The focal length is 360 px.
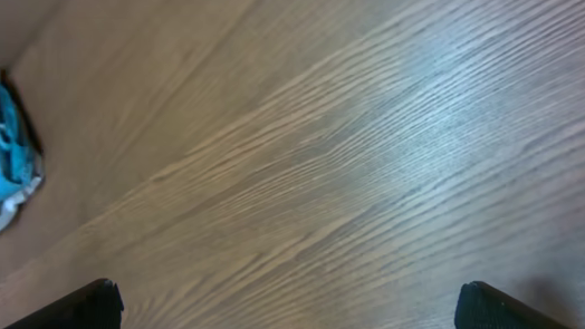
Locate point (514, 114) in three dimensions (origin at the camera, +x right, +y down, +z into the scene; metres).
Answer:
(0.187, -0.042, 0.307)

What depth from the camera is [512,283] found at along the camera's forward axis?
31.2 cm

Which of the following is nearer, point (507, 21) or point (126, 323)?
point (507, 21)

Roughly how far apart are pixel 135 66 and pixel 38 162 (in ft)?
1.054

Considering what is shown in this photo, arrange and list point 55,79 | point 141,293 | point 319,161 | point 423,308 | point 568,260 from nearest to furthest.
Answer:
point 568,260 → point 423,308 → point 319,161 → point 141,293 → point 55,79

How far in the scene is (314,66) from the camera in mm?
396

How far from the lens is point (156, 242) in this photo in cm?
54.0

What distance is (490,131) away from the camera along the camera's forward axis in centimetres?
31.6

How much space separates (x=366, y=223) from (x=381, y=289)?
0.225ft

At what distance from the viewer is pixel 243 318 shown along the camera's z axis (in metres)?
0.464

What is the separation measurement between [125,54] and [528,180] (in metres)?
0.552

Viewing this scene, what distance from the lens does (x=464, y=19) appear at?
12.65 inches

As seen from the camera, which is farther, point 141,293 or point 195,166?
point 141,293

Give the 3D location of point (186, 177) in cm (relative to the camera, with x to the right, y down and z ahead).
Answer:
(-14.6, 1.9, 50.1)

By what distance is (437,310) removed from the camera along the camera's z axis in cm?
34.5

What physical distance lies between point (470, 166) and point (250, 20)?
0.294 metres

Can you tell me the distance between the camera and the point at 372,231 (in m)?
0.373

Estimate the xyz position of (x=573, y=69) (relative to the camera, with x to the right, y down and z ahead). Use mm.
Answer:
(221, -75, 285)

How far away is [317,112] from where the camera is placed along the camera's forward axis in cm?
39.7

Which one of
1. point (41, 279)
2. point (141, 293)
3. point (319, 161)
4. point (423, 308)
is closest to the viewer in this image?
point (423, 308)

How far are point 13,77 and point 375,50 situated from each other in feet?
2.492

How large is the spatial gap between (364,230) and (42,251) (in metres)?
0.673

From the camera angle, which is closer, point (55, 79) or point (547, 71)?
point (547, 71)
